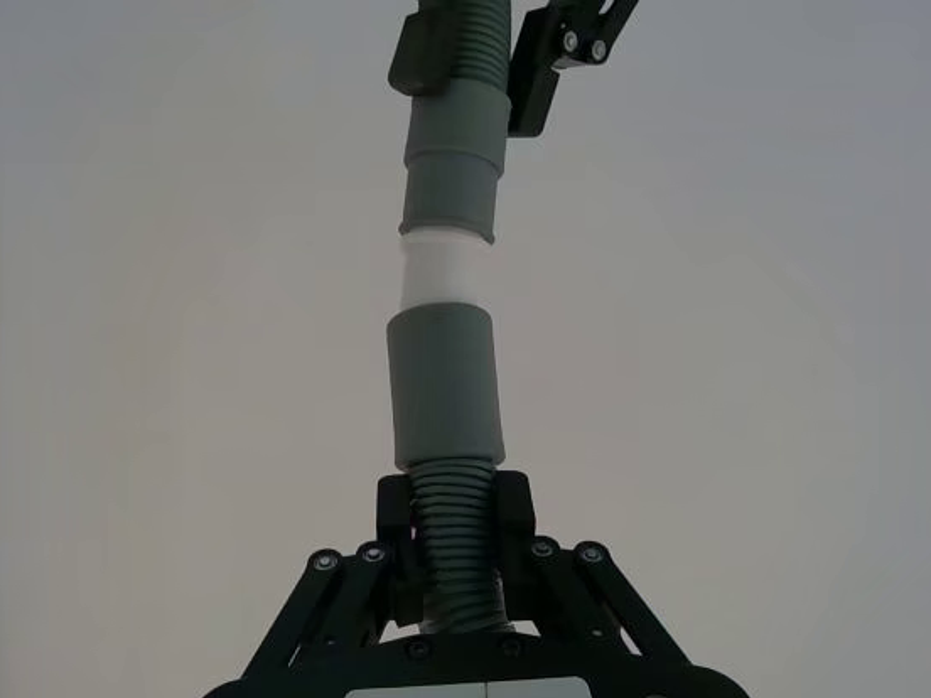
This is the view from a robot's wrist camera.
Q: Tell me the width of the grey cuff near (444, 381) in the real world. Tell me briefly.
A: 2.7cm or so.
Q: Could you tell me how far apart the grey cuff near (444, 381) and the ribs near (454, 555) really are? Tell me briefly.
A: Somewhere around 4.2cm.
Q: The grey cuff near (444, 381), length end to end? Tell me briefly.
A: Roughly 3.9cm.
